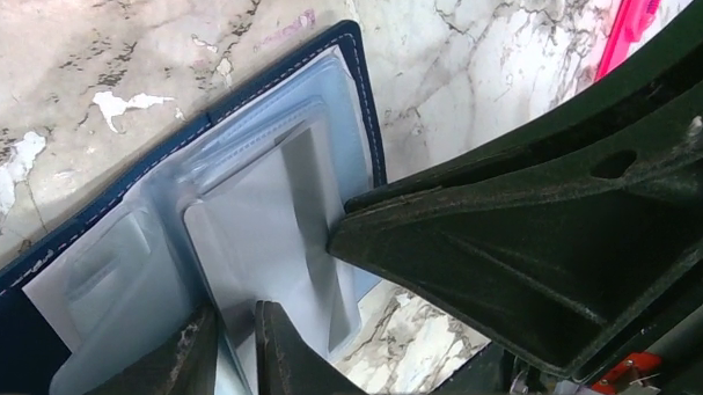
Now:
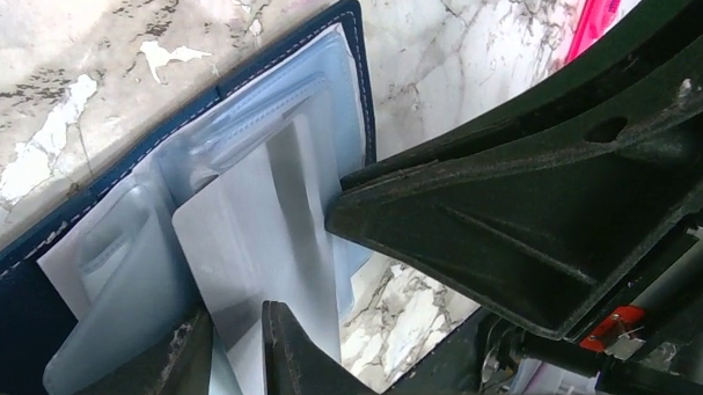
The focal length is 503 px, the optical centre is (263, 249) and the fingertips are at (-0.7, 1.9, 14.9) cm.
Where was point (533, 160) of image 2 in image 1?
[535, 193]
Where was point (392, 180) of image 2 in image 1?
[393, 205]
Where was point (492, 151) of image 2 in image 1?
[496, 180]
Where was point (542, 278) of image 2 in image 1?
[551, 313]
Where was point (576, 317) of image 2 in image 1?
[584, 357]
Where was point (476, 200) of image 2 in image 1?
[480, 230]
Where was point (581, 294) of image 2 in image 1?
[591, 333]
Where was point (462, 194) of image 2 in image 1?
[465, 223]
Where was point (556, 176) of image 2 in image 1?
[562, 210]
